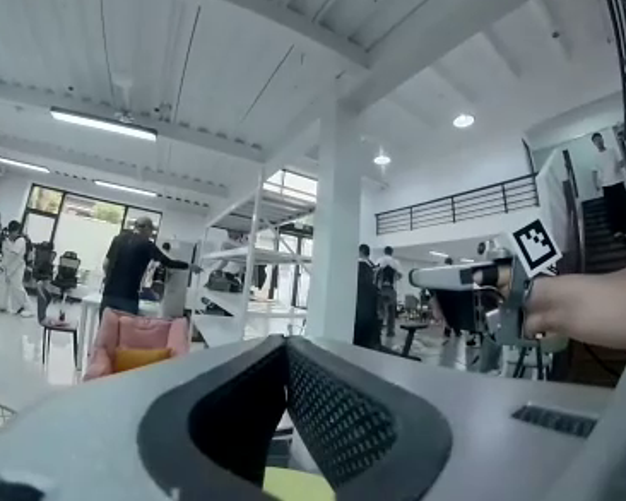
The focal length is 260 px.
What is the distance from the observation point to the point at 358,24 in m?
1.350

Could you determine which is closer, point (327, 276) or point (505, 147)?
point (327, 276)

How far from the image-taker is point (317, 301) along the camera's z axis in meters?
1.744

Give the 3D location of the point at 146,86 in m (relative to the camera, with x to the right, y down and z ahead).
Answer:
(-1.645, -1.603, 1.903)

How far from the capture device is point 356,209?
6.052 feet

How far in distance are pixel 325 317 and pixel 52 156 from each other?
206.03 inches

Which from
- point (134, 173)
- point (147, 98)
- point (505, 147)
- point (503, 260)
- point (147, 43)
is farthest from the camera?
point (505, 147)

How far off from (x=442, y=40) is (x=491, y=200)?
631.5cm

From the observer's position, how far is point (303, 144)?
2.525m

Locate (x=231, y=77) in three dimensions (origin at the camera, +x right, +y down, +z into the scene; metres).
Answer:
(-0.702, -1.527, 1.885)

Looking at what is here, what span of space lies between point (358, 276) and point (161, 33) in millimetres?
2393

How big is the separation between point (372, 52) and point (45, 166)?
5.959 meters

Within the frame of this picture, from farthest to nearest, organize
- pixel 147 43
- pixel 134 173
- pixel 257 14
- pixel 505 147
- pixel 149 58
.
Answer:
pixel 505 147, pixel 134 173, pixel 149 58, pixel 147 43, pixel 257 14

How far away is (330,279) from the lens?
1697 mm

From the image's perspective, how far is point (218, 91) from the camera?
2.068 metres

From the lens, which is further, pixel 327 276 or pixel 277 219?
pixel 277 219

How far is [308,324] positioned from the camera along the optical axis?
5.890ft

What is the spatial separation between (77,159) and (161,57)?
11.111 feet

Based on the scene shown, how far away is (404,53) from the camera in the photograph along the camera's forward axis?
1.331 meters

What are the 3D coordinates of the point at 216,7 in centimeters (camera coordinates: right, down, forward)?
(-53.7, -140.9, 103.1)

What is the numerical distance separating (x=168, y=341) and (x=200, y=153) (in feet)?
9.343

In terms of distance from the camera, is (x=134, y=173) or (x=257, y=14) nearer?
(x=257, y=14)

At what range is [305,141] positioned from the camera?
2441mm
